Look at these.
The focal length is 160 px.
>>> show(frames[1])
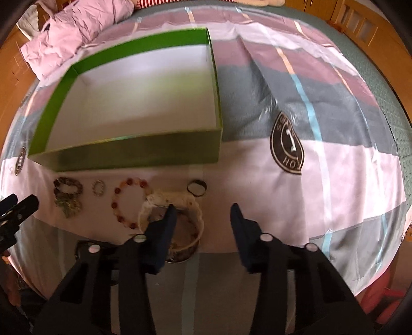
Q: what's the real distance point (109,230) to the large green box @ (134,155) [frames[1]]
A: Point (109,230) and the large green box @ (134,155) sit about 4.0in from each other.
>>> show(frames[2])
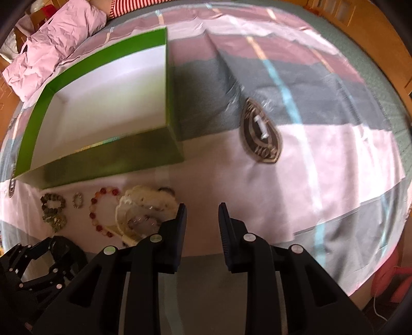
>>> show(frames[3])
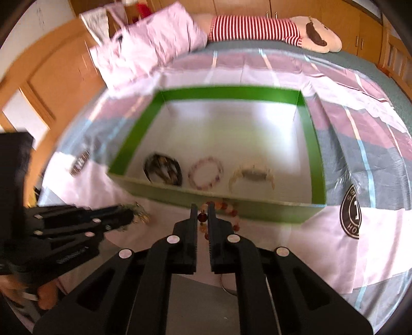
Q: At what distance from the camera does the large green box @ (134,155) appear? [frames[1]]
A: The large green box @ (134,155) sits 5.8in from the camera.
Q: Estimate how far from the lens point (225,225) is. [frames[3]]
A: Relative to the camera, point (225,225) sits at a depth of 3.7in.
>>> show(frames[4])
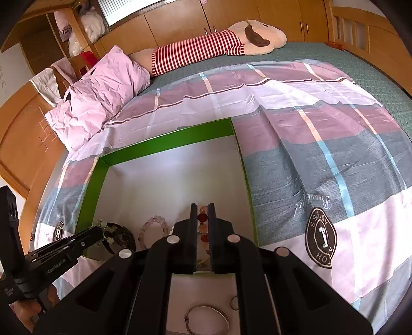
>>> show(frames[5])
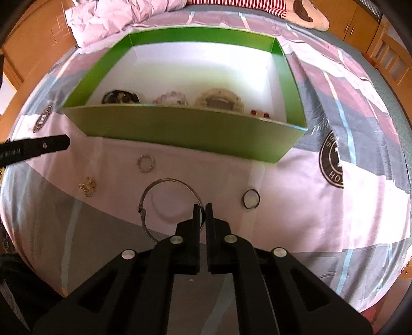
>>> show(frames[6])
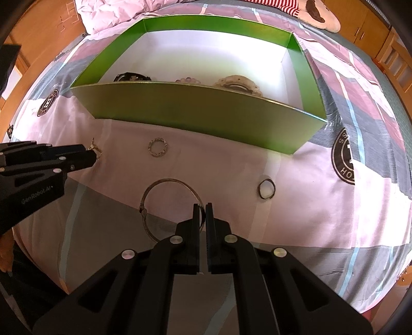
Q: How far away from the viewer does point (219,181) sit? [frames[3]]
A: Point (219,181) appears at a camera distance of 9.3in.
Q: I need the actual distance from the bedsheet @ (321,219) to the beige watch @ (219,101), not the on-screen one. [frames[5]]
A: The vector from the bedsheet @ (321,219) to the beige watch @ (219,101) has a length of 7.4in.
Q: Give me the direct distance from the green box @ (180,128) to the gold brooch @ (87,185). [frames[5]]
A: Measured point to point, the green box @ (180,128) and the gold brooch @ (87,185) are 5.8in apart.
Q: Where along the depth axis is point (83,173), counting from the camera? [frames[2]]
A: Point (83,173) sits 5.9in from the camera.
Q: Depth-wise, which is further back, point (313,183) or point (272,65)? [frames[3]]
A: Between point (313,183) and point (272,65), the object deeper in the scene is point (272,65).
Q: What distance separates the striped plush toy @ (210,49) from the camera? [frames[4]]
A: In camera coordinates, the striped plush toy @ (210,49) has a depth of 27.6in.
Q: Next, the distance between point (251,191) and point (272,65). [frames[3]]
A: As the crow flies, point (251,191) to point (272,65) is 18.5in.
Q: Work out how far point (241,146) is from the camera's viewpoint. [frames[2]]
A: Point (241,146) is at a depth of 6.9in.
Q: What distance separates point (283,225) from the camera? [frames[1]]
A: Relative to the camera, point (283,225) sits at a depth of 6.0in.
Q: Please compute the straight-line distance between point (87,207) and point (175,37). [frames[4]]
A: Point (175,37) lies at a distance from point (87,207) of about 44.7in.
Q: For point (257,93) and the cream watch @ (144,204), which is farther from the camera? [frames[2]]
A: Of the two, point (257,93) and the cream watch @ (144,204), the farther is point (257,93).
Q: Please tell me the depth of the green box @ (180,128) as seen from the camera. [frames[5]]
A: The z-distance from the camera to the green box @ (180,128) is 5.7in.
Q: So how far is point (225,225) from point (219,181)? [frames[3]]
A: The Euclidean distance from point (225,225) to point (219,181) measures 5.6in.
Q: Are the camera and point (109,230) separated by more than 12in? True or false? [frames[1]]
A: false
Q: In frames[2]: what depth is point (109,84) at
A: The distance between the lens and point (109,84) is 8.9in.
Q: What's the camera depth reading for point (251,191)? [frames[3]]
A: Point (251,191) lies at roughly 8.5in from the camera.
